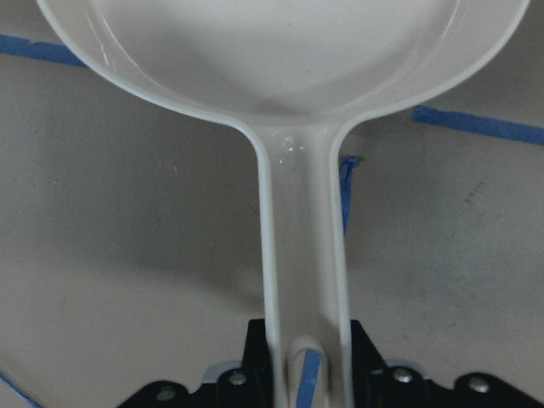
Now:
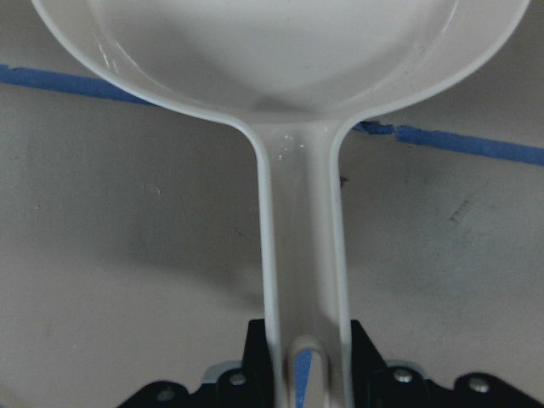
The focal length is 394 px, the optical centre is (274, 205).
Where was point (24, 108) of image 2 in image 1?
[44, 82]
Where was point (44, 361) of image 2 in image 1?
[57, 337]
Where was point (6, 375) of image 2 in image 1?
[18, 350]
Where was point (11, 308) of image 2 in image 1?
[25, 283]
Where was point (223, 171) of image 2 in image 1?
[239, 148]
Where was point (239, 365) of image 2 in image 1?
on the gripper
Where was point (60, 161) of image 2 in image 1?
[79, 136]
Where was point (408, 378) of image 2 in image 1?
on the gripper
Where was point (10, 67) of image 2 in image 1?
[31, 42]
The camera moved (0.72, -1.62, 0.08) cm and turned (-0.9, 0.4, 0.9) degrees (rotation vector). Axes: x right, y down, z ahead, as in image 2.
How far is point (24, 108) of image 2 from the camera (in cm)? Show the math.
Same point in image 1: (44, 82)
Lens distortion: small
Corrected for the turn = (44, 82) rotated by (0.9, -0.4, -0.9) degrees = (37, 78)
Shift in y = 78 - 108 = -30 px
Pixels from centre = 78 - 205 = -127 px
Depth = (focal length · move down - pixels from centre · move ahead) / shift = (394 · (-1.62) - (-127) · 0.08) / (-30) = (-638.28 - (-10.16)) / (-30) = -628.12 / (-30) = 20.9 cm
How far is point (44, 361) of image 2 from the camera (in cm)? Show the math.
Same point in image 1: (57, 337)
Lens distortion: small
Corrected for the turn = (57, 337) rotated by (0.9, -0.4, -0.9) degrees = (57, 334)
Shift in y = 334 - 361 = -27 px
Pixels from centre = 334 - 205 = 129 px
Depth = (focal length · move down - pixels from centre · move ahead) / shift = (394 · (-1.62) - 129 · 0.08) / (-27) = (-638.28 - 10.32) / (-27) = -648.6 / (-27) = 24.0 cm
